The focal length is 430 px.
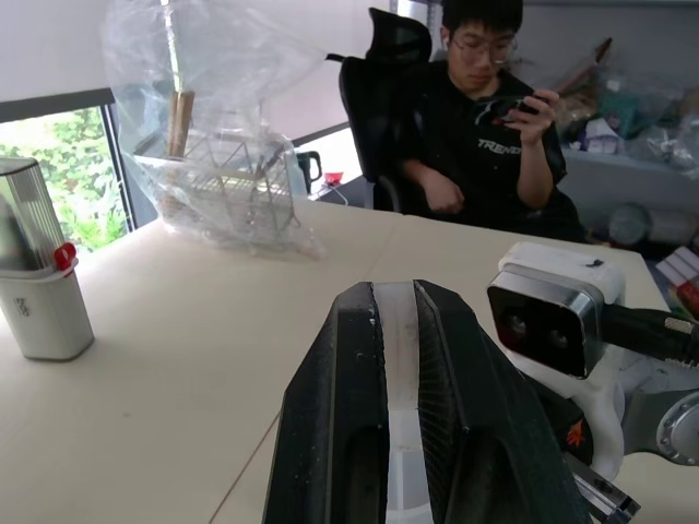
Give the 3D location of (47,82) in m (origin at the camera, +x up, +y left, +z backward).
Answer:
(0.320, 0.538, -0.758)

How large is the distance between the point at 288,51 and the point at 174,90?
0.14m

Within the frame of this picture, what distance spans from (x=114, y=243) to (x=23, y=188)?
271 millimetres

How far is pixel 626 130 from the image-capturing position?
1419 mm

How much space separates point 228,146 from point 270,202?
90mm

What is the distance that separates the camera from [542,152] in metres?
1.01

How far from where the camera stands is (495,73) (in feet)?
3.44

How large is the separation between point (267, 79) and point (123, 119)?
0.608 ft

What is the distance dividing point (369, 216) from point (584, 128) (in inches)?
43.26

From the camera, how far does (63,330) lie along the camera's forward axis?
1.298ft

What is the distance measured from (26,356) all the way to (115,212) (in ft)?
2.35

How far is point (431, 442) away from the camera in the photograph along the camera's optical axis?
2.81 inches

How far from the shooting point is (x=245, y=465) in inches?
12.86

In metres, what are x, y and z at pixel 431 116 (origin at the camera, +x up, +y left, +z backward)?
(0.376, -0.212, -1.110)

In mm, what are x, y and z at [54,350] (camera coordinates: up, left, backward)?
(-83, 275, -396)

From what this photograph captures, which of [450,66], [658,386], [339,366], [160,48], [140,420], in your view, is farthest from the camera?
[450,66]

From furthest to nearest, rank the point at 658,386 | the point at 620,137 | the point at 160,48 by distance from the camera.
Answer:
the point at 620,137, the point at 160,48, the point at 658,386

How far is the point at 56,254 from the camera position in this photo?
0.38 metres

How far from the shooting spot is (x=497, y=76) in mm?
1075

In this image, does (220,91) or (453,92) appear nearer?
(220,91)

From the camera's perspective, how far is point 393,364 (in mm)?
93

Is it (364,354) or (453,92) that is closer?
(364,354)

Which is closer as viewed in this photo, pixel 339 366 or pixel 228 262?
pixel 339 366
